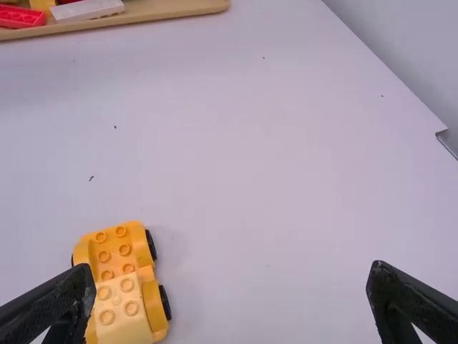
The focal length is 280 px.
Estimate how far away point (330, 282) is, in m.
0.249
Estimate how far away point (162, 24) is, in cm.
42.1
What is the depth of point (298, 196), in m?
0.291
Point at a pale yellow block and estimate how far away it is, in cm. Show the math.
Position in the image: (118, 312)
Opposite edges: (94, 319), (144, 307)
Span in the image = √((144 - 94)² + (319 - 307)²) = 51 px
Real span ≈ 3.2 cm
Distance = focal length × real span / span in the image = 280 × 3.2 / 51 = 17.6 cm
